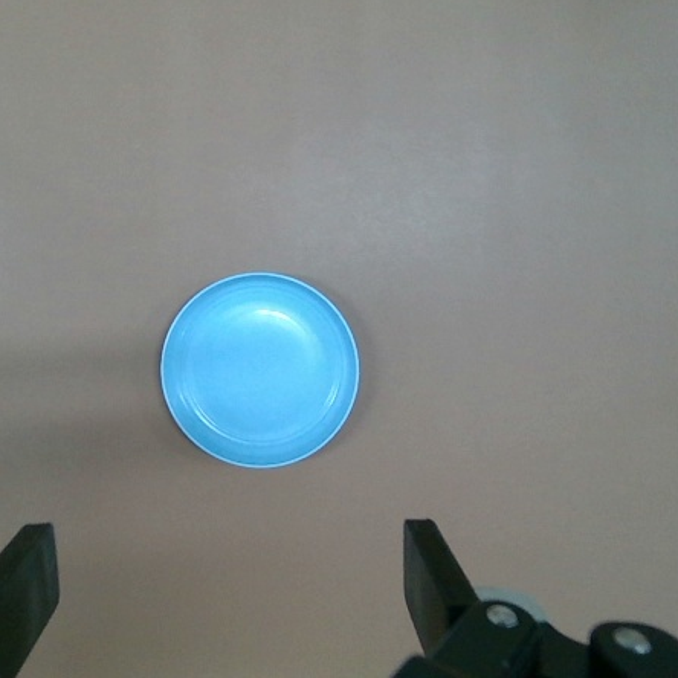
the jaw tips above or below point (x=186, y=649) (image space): Above.
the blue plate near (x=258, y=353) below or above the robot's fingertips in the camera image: Above.
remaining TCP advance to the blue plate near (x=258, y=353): 44 centimetres.
